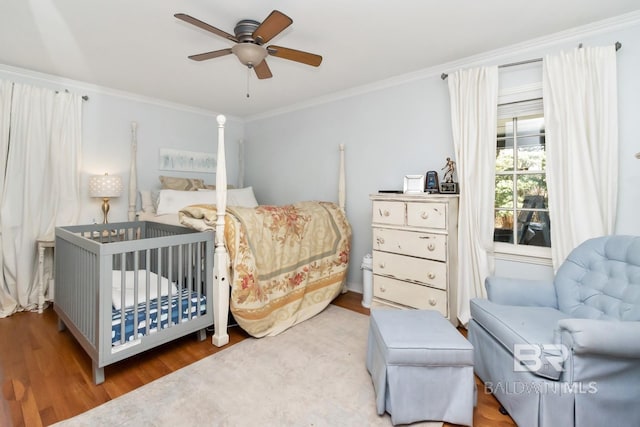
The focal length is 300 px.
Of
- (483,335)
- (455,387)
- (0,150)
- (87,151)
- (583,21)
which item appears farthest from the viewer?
(87,151)

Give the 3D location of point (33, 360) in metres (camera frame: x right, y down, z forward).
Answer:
(-1.91, 0.98, 1.98)

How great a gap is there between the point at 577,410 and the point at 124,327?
2.34m

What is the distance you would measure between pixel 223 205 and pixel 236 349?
1.05 meters

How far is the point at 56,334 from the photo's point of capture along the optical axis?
237cm

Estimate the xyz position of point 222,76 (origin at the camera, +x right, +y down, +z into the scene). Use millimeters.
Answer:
(-996, -1399, 3035)

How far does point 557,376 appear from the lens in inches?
50.5

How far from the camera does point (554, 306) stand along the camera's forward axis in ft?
6.08

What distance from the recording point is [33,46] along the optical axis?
7.93ft

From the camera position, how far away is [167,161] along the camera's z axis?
13.0 ft

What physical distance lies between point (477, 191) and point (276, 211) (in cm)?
172

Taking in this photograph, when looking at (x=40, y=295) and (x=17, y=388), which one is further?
(x=40, y=295)

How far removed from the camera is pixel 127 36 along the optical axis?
7.41ft

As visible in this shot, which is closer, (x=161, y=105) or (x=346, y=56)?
(x=346, y=56)

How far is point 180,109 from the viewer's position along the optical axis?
405 cm

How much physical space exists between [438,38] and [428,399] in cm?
246

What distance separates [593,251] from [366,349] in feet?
5.08

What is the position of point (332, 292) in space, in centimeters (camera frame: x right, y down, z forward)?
(13, 80, 302)

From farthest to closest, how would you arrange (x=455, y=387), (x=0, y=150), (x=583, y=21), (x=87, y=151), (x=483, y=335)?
(x=87, y=151) > (x=0, y=150) > (x=583, y=21) > (x=483, y=335) > (x=455, y=387)

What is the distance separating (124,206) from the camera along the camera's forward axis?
11.8 ft

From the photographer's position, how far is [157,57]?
103 inches

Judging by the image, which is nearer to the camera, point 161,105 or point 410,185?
point 410,185

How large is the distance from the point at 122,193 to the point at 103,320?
2354mm
